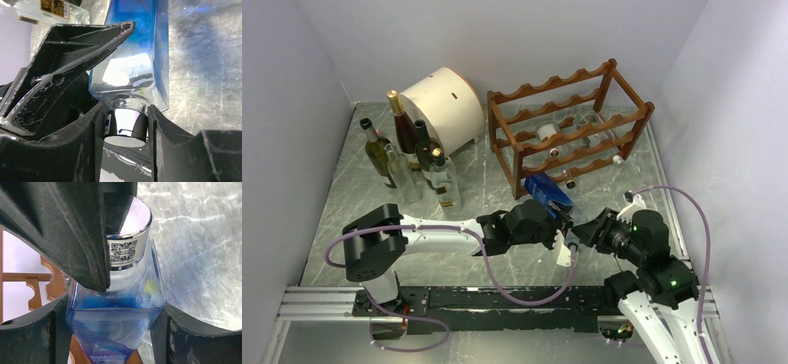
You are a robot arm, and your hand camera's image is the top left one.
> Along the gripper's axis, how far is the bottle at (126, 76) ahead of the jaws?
0.5 cm.
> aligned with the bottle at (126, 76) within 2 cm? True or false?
False.
